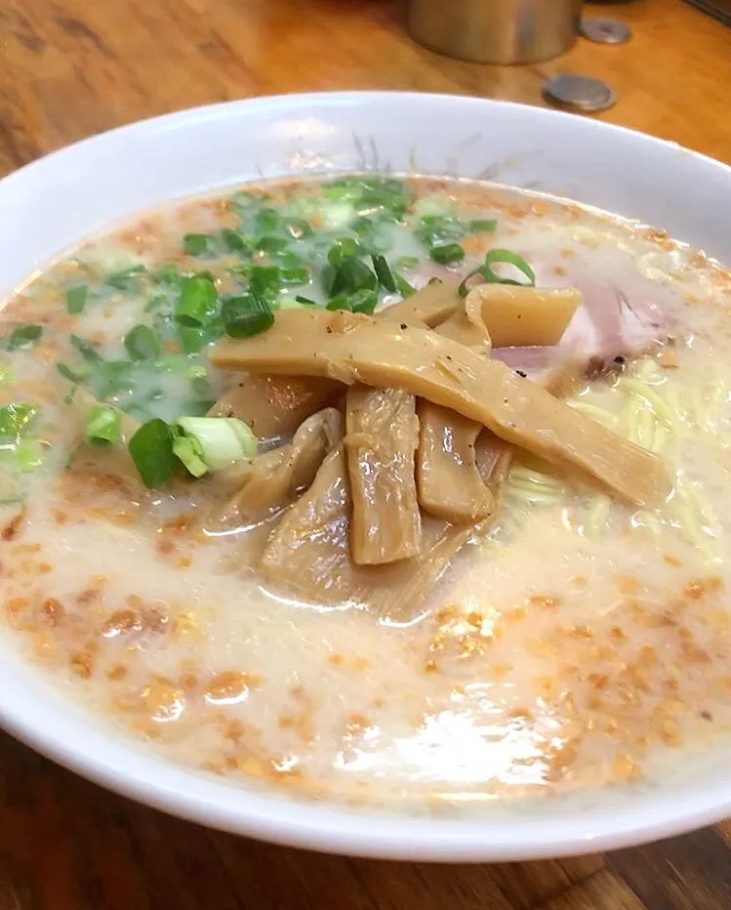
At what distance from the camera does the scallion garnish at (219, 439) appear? ~321 mm
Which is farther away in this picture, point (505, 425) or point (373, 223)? point (373, 223)
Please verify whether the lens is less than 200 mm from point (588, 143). no
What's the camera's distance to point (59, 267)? ~382 mm
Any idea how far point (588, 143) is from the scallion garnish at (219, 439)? ~172 mm
